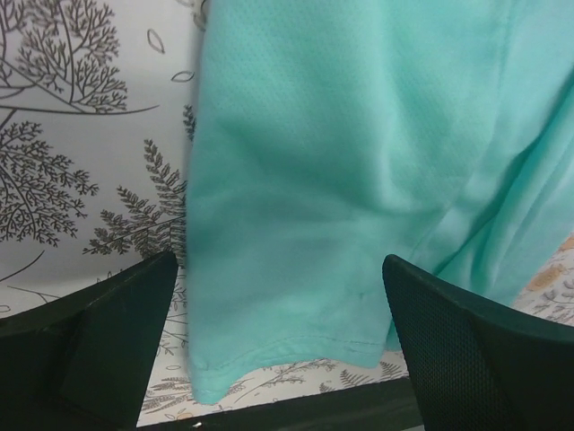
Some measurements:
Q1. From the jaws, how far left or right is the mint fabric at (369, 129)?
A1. right 4 cm

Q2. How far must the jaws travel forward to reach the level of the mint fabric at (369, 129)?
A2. 3 cm

